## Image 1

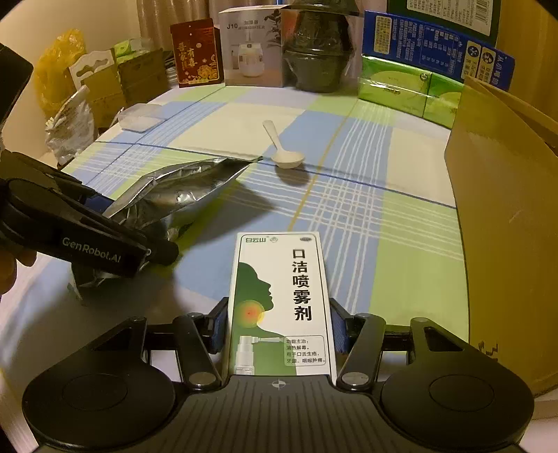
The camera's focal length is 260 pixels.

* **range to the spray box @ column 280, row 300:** 12.1 centimeters
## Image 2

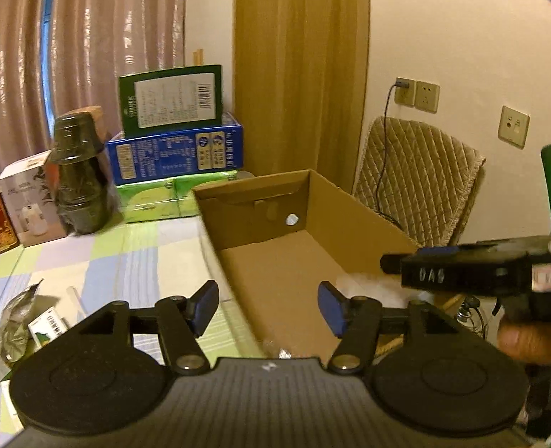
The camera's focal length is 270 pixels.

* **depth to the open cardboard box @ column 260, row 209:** 44.6 centimeters
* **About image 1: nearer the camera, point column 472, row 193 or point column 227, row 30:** point column 472, row 193
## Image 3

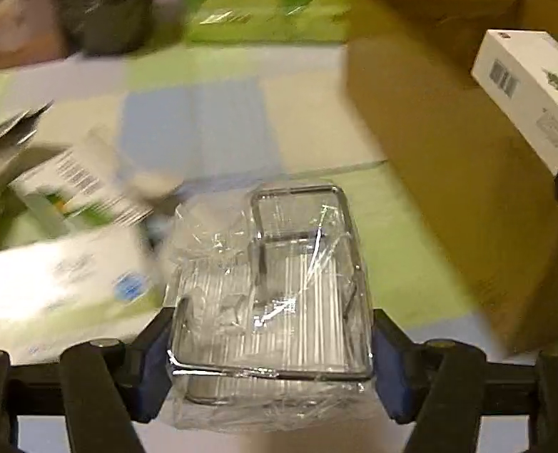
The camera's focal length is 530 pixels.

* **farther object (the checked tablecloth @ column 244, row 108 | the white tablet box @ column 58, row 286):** the checked tablecloth
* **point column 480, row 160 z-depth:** 27.6 centimeters
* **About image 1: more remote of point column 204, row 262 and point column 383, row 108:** point column 383, row 108
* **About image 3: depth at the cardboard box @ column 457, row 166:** 30.5 centimeters
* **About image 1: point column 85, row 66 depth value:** 81.9 centimeters
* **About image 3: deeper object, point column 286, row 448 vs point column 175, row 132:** point column 175, row 132
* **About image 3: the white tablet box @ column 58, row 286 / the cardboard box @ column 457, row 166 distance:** 24.5 centimeters
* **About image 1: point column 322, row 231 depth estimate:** 20.4 centimeters
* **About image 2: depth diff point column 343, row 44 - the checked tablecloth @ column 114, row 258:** 28.8 centimeters
